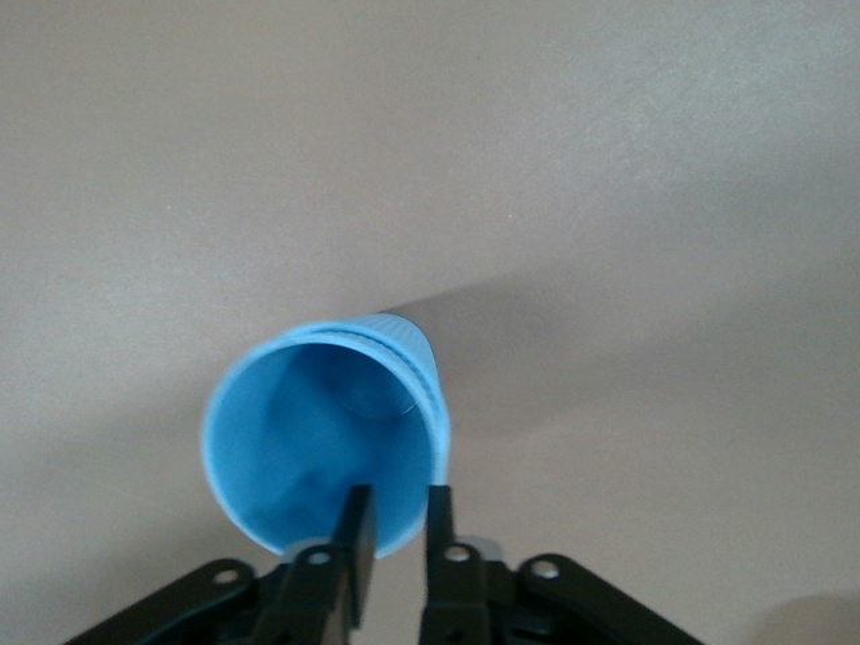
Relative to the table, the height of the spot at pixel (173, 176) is 0.0 in.
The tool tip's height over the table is 5.4 in.
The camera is 11.3 in above the table.
